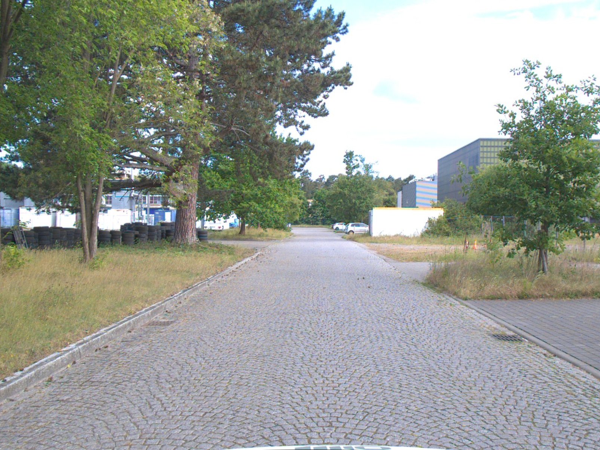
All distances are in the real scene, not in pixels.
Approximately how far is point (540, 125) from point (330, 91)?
14282mm

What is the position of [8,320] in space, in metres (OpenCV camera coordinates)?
(-3.82, 1.20, 8.02)

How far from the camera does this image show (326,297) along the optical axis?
12984mm

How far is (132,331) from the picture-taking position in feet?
30.3

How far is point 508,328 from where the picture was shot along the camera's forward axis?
1007cm

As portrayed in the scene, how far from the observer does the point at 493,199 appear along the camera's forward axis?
50.0 feet

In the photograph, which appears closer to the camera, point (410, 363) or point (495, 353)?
point (410, 363)

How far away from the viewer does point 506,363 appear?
706cm

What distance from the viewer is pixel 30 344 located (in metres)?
6.94

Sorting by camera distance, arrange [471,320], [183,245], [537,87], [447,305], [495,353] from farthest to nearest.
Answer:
1. [183,245]
2. [537,87]
3. [447,305]
4. [471,320]
5. [495,353]

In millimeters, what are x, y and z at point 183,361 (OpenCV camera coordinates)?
(-1343, 1505, 7025)

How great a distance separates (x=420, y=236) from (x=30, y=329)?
45.3 meters

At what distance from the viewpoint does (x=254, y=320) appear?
1022cm

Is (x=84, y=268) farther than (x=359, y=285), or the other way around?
(x=359, y=285)

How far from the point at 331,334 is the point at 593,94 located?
9.67 m

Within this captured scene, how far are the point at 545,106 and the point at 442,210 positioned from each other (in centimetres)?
3781

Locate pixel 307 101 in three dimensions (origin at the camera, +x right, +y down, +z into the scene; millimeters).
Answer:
(346, -5325, 27269)

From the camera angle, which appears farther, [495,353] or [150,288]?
[150,288]

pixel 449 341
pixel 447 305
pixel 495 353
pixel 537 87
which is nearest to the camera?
pixel 495 353

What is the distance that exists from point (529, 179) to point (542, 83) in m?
2.37

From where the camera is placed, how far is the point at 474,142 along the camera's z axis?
67602mm

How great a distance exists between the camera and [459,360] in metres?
7.17

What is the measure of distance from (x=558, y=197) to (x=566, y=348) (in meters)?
8.33
